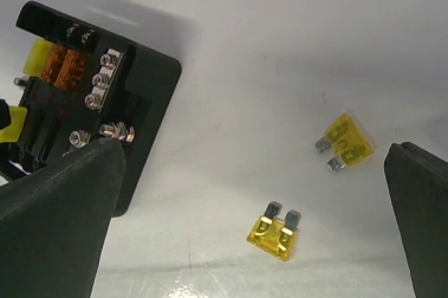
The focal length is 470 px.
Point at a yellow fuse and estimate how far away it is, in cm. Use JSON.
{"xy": [274, 234], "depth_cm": 18.9}
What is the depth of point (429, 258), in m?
0.115
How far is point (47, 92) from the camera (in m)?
0.229
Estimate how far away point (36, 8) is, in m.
0.237
